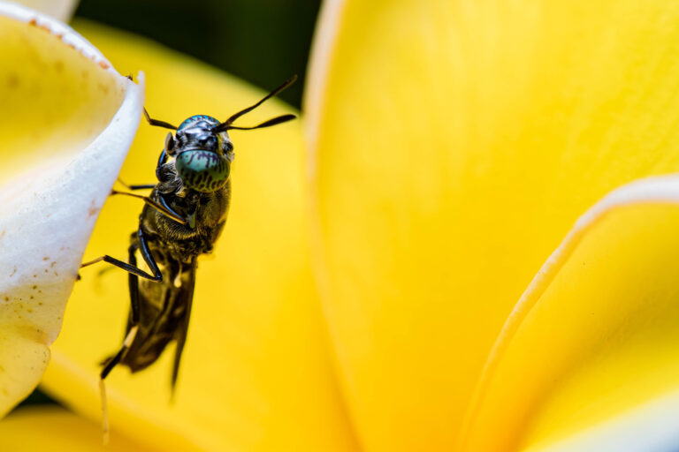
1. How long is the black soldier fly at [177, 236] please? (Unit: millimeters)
22 mm.
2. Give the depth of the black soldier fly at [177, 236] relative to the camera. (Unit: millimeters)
67 mm.
